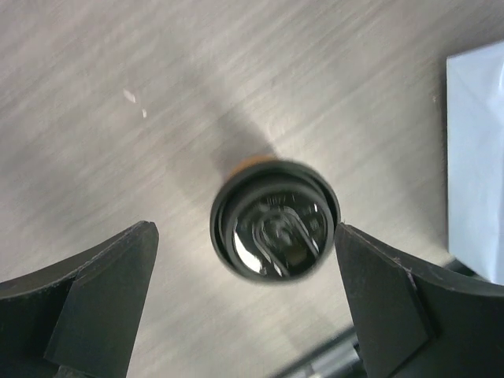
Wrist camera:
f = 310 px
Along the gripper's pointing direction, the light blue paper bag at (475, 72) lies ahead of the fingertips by 15 cm.
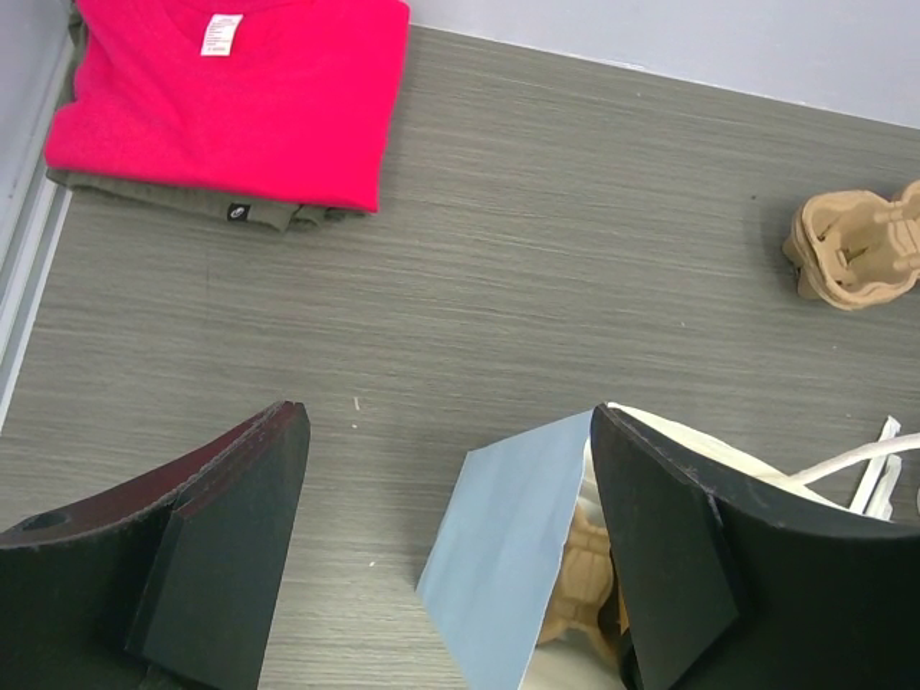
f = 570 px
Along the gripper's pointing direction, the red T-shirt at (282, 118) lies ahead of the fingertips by 33 cm.
